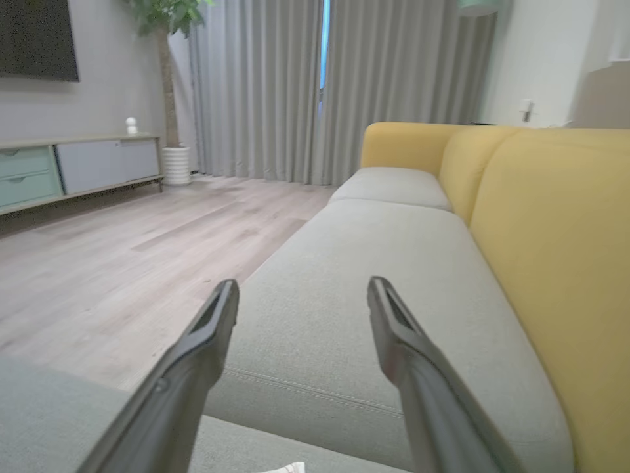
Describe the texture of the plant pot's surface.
Ribbed with horizontal ridges
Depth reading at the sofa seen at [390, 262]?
2.4ft
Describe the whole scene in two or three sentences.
Two dark gripper fingers reach over a sofa with grey seat cushions and a yellow backrest. To the left, a low cabinet stands on a pale wood-look floor beneath a dark wall-mounted screen, with a tall potted plant nearby. Long grey curtains hang across the back of the room, with a narrow gap of blue between them.
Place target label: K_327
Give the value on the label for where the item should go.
The value on the label is K_327.
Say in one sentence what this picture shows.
A living room is seen from just above a sofa with grey seats and a yellow back, with two gripper fingers in the foreground.
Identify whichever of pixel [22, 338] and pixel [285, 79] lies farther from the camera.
pixel [285, 79]
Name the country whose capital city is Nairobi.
Kenya
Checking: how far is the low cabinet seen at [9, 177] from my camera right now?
5.5ft
